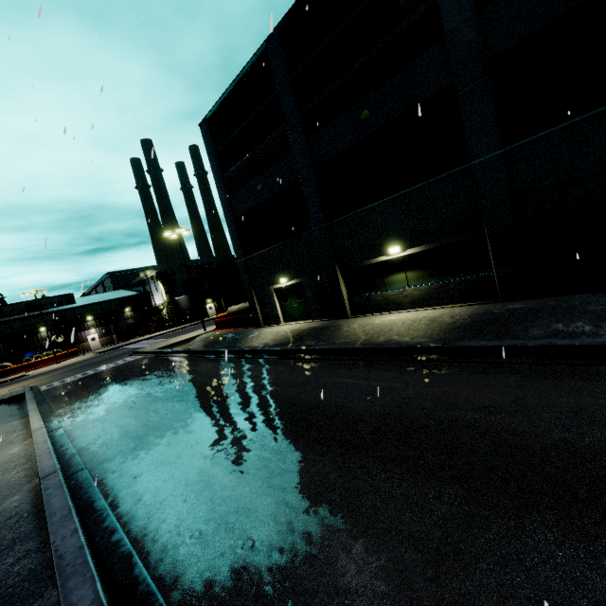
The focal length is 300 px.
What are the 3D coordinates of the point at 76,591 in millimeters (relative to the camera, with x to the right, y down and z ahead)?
(-2332, 2964, 3115)

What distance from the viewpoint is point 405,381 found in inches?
268

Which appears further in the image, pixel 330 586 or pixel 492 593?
pixel 330 586

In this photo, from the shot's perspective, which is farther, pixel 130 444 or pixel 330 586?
pixel 130 444

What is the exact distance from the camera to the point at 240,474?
4891mm

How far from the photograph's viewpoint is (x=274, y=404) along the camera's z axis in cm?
743

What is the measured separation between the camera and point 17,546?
4879 millimetres

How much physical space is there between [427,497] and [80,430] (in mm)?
10436

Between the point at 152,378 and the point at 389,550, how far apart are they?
46.7 ft

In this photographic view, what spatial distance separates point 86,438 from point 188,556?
6.92m

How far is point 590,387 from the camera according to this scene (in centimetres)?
477

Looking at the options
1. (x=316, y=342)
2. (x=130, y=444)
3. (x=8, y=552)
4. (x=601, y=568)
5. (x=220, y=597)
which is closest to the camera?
(x=601, y=568)

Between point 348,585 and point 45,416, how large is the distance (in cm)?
1455

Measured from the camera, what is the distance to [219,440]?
628cm

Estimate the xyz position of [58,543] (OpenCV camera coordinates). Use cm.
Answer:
(-317, 312, 392)

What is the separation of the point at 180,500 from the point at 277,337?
1274cm

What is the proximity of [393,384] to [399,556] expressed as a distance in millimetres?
4065

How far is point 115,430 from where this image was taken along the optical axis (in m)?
8.60

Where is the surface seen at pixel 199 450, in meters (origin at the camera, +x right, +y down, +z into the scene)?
(-2.09, 2.96, 6.10)

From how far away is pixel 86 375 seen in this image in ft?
72.3

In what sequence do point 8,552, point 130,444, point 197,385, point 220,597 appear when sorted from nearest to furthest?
point 220,597 → point 8,552 → point 130,444 → point 197,385

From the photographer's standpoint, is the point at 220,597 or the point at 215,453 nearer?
the point at 220,597

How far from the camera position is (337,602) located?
264 cm
